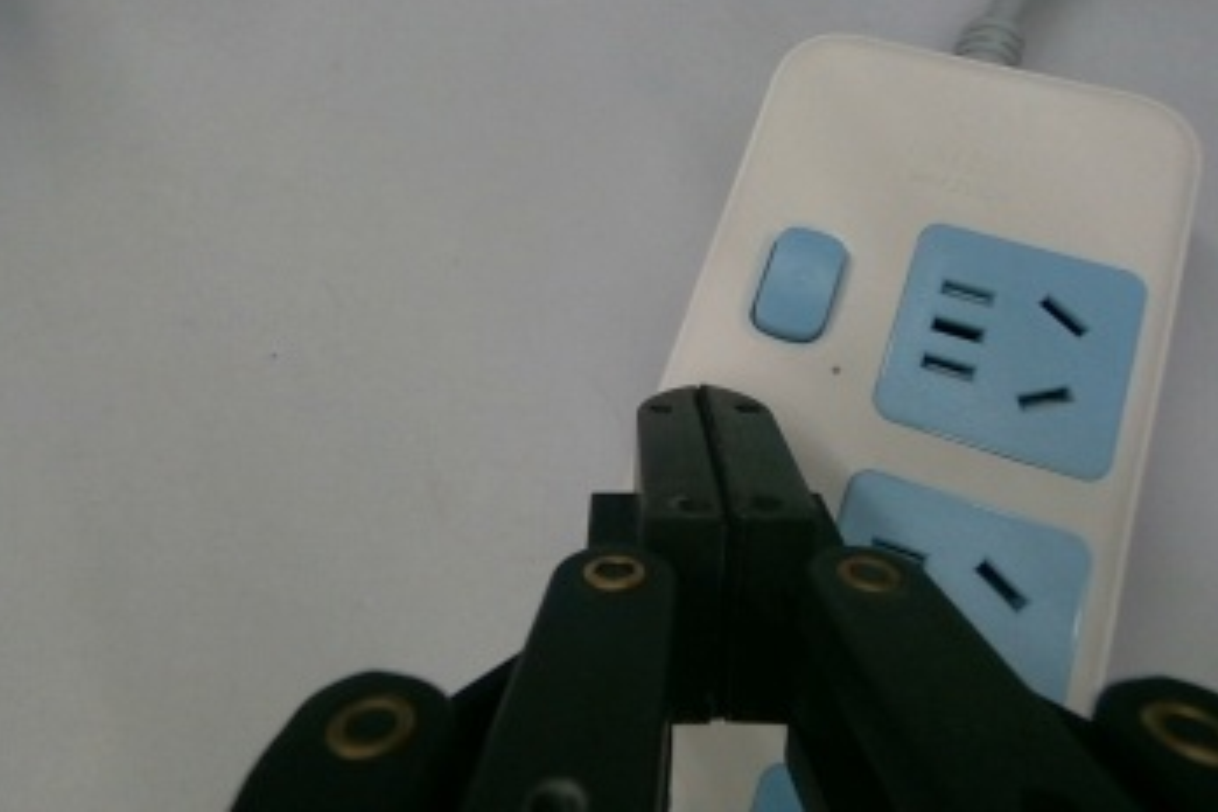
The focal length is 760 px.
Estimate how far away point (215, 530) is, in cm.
15.1
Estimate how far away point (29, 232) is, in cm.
17.9
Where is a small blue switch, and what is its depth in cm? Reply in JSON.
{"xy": [792, 302], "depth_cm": 11.8}
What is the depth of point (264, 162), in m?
0.18
